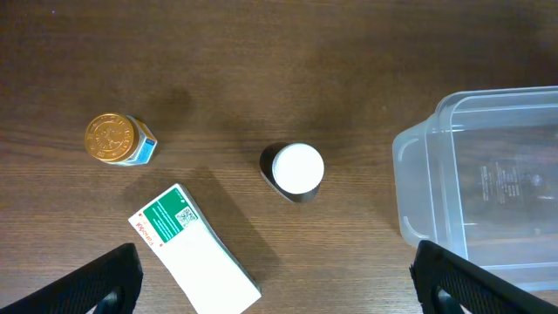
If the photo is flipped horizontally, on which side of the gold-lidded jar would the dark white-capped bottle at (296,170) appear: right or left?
left
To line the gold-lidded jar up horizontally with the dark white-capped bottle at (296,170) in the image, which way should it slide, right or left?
right
